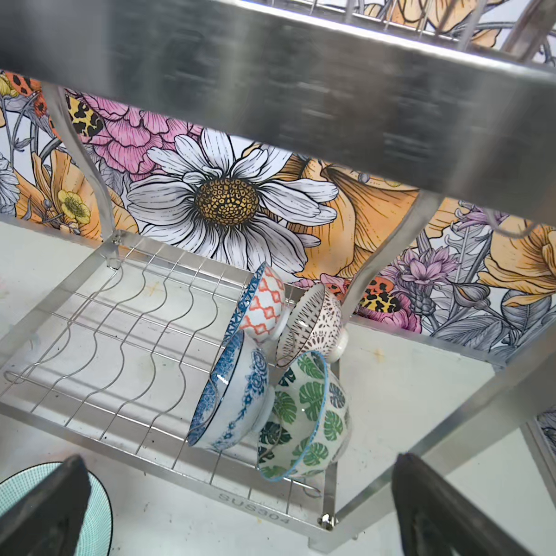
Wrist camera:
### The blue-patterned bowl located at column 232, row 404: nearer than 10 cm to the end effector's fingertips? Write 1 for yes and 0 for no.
0

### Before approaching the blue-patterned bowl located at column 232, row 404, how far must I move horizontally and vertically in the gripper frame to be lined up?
left 0.4 cm, down 10.8 cm

